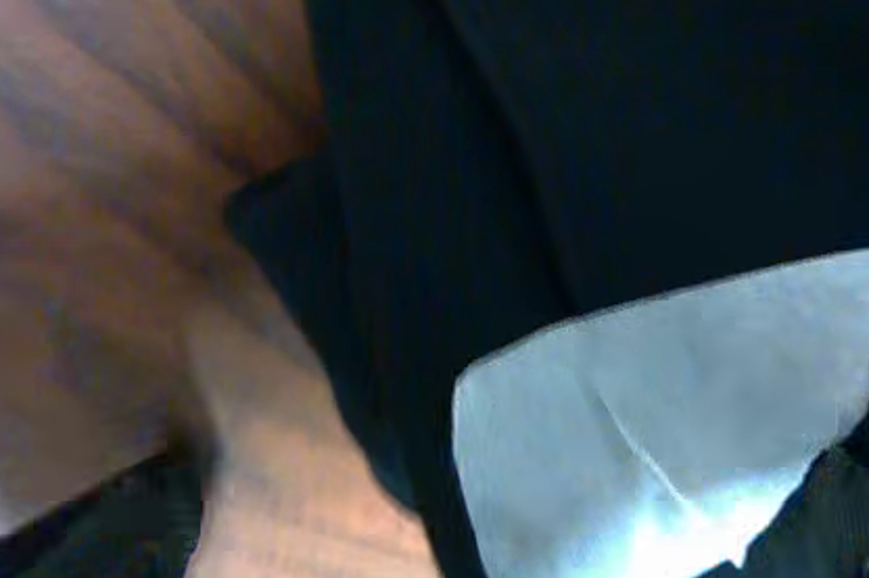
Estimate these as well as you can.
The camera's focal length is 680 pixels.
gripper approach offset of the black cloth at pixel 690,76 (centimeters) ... 1.9
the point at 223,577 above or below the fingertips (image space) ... below
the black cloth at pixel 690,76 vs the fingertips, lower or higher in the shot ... higher
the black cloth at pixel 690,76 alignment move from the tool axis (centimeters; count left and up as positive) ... (-2.5, 5.3)
